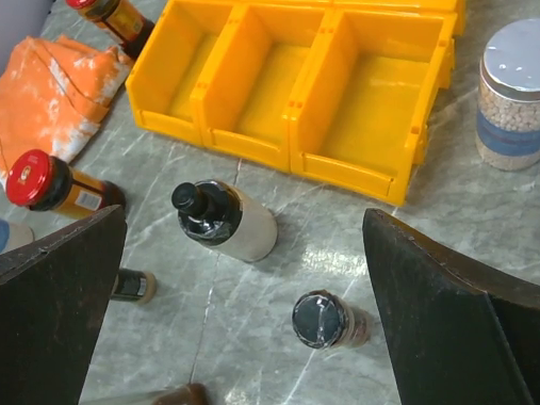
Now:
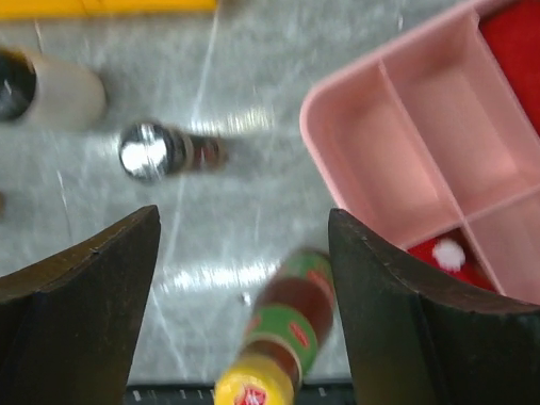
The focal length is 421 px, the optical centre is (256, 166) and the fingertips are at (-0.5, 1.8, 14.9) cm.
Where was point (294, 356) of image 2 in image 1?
out of view
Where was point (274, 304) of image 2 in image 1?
out of view
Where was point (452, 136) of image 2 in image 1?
out of view
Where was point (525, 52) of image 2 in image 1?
out of view
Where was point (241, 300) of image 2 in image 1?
out of view
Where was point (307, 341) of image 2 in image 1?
out of view
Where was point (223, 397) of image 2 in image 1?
out of view
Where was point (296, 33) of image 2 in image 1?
[468, 250]
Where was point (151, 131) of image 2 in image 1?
[330, 304]
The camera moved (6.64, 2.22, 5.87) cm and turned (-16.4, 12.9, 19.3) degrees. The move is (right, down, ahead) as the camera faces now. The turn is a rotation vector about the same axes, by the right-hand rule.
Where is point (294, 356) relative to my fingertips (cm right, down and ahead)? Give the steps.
In image 1: out of view, so can't triangulate
Depth: about 19.3 cm
Right of the camera = (x - centre x) * depth / focal length = (294 - 256) * 19.3 / 421 = 1.7 cm
Down from the camera = (y - centre y) * depth / focal length = (356 - 166) * 19.3 / 421 = 8.7 cm
Offset = (right, down, depth) - fingertips = (1.7, 8.7, 19.3) - (-0.5, 1.8, 14.9) = (2.2, 6.9, 4.4) cm
Between the fingers? no
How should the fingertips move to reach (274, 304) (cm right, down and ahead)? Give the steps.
In image 1: out of view, so can't triangulate
Depth: about 23.3 cm
Right of the camera = (x - centre x) * depth / focal length = (274 - 256) * 23.3 / 421 = 1.0 cm
Down from the camera = (y - centre y) * depth / focal length = (304 - 166) * 23.3 / 421 = 7.6 cm
Offset = (right, down, depth) - fingertips = (1.0, 7.6, 23.3) - (-0.5, 1.8, 14.9) = (1.5, 5.8, 8.4) cm
Between the fingers? no
